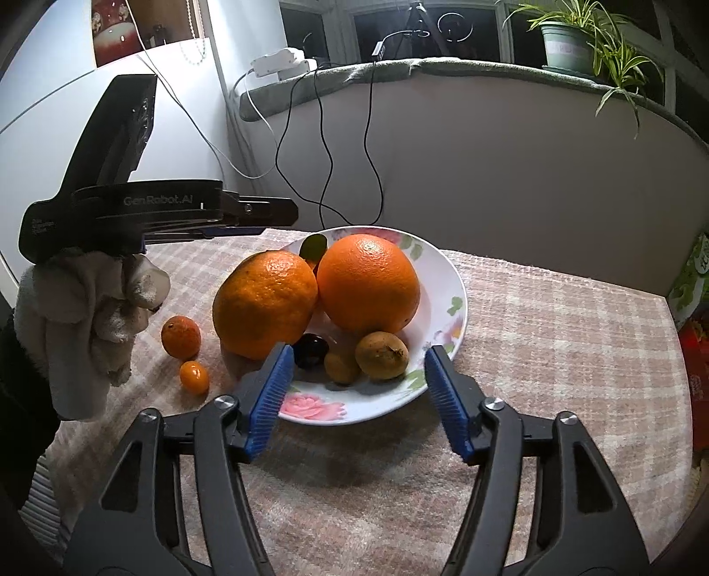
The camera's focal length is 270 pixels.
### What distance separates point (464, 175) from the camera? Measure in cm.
45.5 centimetres

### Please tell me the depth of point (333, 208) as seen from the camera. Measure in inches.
23.9 inches

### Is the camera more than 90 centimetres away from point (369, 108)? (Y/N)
N

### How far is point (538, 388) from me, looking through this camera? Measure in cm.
14.2 centimetres

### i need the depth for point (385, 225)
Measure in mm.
609 millimetres

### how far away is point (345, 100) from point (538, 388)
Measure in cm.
51.7 centimetres

